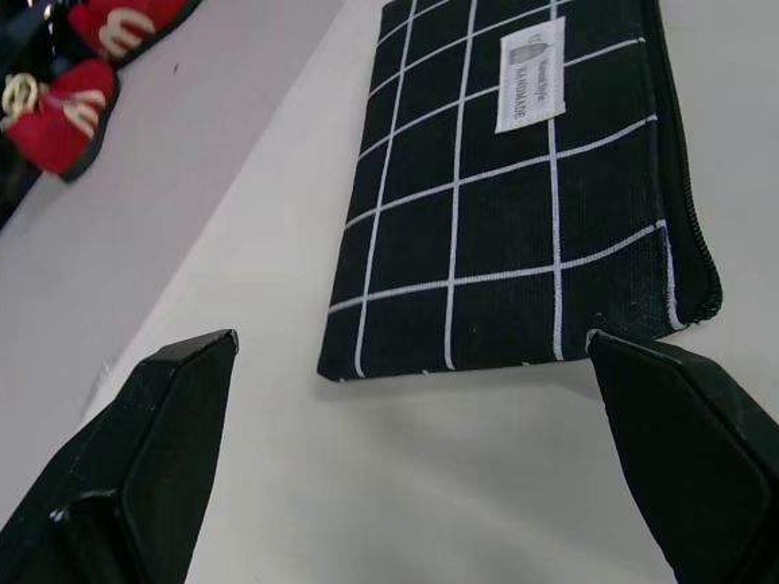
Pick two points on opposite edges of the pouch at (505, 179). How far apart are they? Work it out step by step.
Real size ≈ 13.2 cm
Endpoints: (352, 192), (687, 164)
Size in pixels = √((687 - 352)² + (192 - 164)²) = 336 px
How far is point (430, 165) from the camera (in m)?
0.22
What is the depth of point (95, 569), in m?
0.06
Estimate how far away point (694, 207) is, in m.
0.15
